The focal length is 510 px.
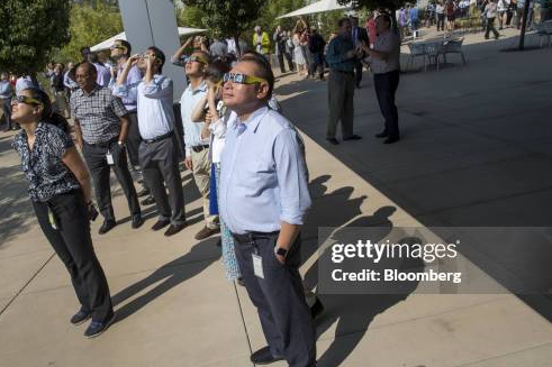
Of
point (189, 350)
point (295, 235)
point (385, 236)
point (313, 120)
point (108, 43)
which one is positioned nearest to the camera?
point (295, 235)

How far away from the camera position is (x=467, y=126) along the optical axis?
783 centimetres

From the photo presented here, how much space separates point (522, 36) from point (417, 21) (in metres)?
13.6

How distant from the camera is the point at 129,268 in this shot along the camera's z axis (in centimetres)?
482

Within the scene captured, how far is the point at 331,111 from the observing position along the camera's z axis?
7.80 m

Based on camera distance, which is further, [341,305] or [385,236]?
[385,236]

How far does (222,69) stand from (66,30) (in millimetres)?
9869

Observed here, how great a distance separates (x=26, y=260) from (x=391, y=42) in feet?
17.7

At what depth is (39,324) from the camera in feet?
13.1

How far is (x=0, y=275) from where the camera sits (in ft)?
16.5

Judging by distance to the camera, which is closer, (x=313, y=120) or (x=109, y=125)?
(x=109, y=125)

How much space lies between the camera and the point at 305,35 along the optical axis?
16837 mm

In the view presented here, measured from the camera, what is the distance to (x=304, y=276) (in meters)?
4.16

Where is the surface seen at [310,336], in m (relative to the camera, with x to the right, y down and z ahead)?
(0.19, 0.84, 2.78)

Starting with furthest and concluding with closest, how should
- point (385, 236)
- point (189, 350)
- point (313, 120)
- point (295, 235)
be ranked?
point (313, 120), point (385, 236), point (189, 350), point (295, 235)

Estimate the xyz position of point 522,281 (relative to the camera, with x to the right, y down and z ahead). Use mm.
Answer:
(1729, 688, 3640)

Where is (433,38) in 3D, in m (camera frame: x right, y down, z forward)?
(7.62, -7.04, 24.97)

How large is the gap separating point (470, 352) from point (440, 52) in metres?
12.6

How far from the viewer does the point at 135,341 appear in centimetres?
361

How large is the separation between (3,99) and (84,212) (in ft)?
46.9

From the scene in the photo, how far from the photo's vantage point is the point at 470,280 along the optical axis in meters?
3.74

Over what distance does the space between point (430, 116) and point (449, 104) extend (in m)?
0.92

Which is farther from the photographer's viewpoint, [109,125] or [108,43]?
[108,43]
